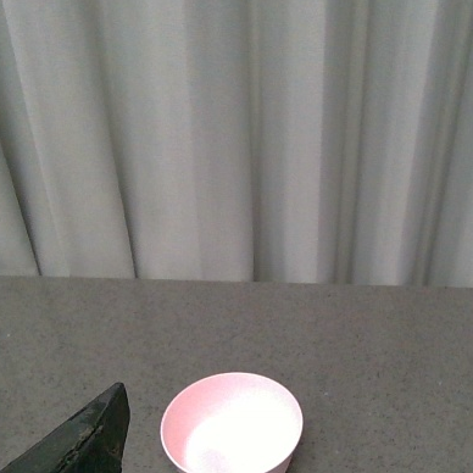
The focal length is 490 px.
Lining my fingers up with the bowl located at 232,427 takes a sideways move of 0.055 m left.
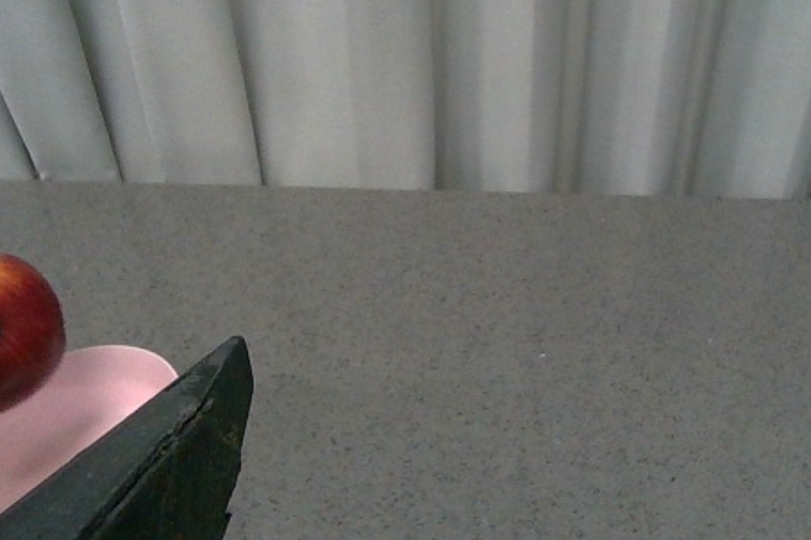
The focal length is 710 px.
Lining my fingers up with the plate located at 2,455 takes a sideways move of 0.281 m left.
